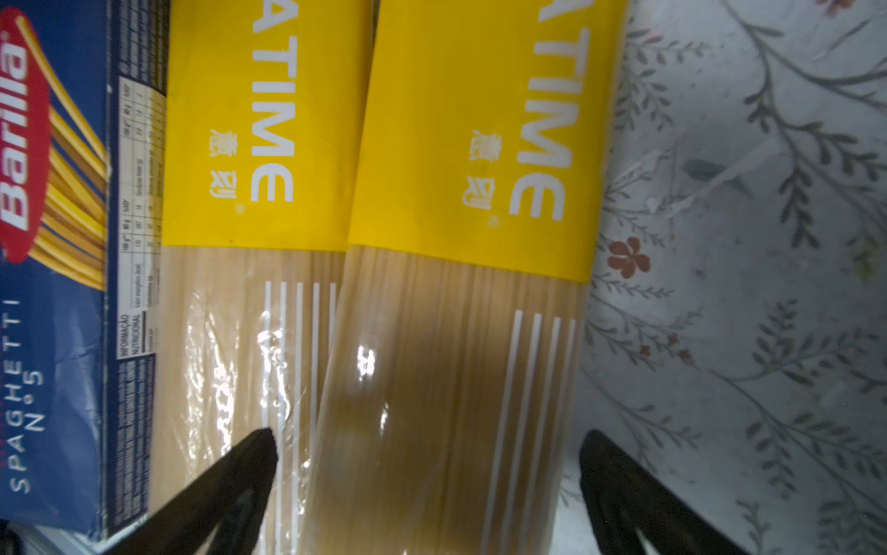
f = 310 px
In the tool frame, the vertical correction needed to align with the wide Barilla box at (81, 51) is 103 mm up.
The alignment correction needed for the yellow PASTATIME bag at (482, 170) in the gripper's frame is 18 mm to the right and 71 mm up.
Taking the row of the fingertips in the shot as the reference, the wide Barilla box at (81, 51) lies above it.
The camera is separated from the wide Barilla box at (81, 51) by 110 mm.
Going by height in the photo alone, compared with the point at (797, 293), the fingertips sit lower.
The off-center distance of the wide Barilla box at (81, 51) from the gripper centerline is 121 mm to the left.
